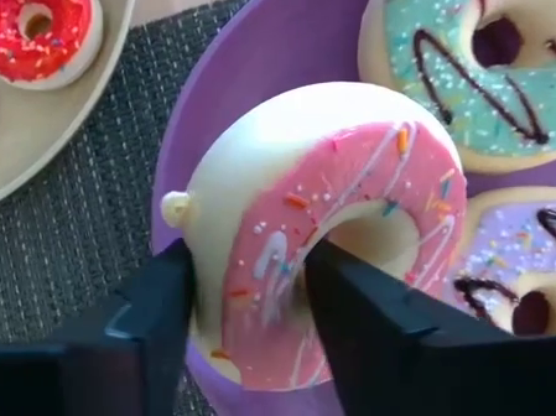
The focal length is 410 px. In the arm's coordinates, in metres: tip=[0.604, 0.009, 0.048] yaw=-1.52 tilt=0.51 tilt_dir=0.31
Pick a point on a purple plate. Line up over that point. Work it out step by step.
Purple plate: at (251, 62)
Going straight down, the gripper lands at: (258, 261)
Offset right in the picture ≈ -0.003 m
Offset up in the picture ≈ 0.071 m
Picture right, in the arm's axes = (cos(yaw), sin(yaw)) = (cos(-1.52), sin(-1.52)) = (0.051, -0.999)
Picture up, in the arm's axes = (-sin(yaw), cos(yaw)) = (0.999, 0.051)
Move = offset right × picture right + offset up × picture up = -0.003 × (0.051, -0.999) + 0.071 × (0.999, 0.051) = (0.071, 0.007) m
Target = tip + move = (0.604, 0.009) + (0.071, 0.007) = (0.675, 0.016) m
Length of the move = √(0.071² + 0.007²) = 0.071 m
Lined up to begin with (within 0.02 m)? 0.071 ≥ 0.02, so no
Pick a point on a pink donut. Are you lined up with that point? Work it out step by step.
Pink donut: at (333, 223)
Going straight down, the gripper lands at: (258, 261)
Offset right in the picture ≈ 0.016 m
Offset up in the picture ≈ 0.009 m
Picture right, in the arm's axes = (cos(yaw), sin(yaw)) = (cos(-1.52), sin(-1.52)) = (0.051, -0.999)
Picture up, in the arm's axes = (-sin(yaw), cos(yaw)) = (0.999, 0.051)
Move = offset right × picture right + offset up × picture up = 0.016 × (0.051, -0.999) + 0.009 × (0.999, 0.051) = (0.010, -0.016) m
Target = tip + move = (0.604, 0.009) + (0.010, -0.016) = (0.614, -0.007) m
Length of the move = √(0.010² + (-0.016)²) = 0.019 m
Lined up (within 0.02 m)? 0.019 < 0.02, so yes
